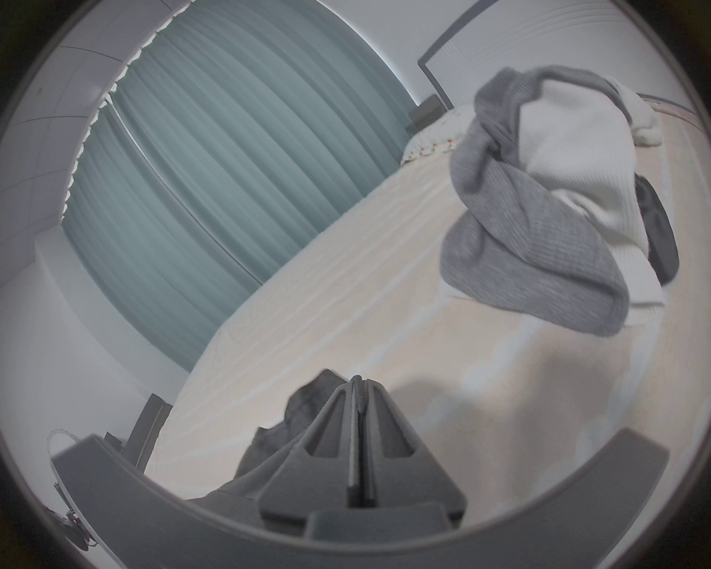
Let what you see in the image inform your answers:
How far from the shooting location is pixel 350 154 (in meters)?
1.12

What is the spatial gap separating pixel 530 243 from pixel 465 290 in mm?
60

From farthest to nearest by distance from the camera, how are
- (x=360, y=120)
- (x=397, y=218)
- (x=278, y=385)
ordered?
1. (x=360, y=120)
2. (x=397, y=218)
3. (x=278, y=385)

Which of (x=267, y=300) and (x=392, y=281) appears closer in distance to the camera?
(x=392, y=281)

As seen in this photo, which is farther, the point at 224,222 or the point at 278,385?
the point at 224,222

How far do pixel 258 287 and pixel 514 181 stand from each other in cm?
155.2

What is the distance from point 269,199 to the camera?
1.16 meters

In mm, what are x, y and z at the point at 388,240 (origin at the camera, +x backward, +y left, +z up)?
(-343, -62, 81)

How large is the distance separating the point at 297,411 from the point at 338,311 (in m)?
0.15

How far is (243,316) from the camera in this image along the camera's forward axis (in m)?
0.78

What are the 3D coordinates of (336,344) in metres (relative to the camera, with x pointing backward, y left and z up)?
(-0.224, 0.022, -0.072)

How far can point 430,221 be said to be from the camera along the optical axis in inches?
11.34

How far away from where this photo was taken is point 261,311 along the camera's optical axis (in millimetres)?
603

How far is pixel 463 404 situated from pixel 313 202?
1.33m

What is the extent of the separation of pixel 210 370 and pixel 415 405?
28.89 inches

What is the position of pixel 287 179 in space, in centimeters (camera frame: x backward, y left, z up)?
(-112.5, 43.7, 68.4)

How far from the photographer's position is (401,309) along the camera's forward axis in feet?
0.65

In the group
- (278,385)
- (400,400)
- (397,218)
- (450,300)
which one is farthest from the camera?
(397,218)

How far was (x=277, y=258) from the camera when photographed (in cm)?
132.7

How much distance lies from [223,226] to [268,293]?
2.721 ft

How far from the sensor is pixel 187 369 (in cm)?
165.2

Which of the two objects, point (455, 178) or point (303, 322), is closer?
point (455, 178)

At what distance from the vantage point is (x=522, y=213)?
0.10 m
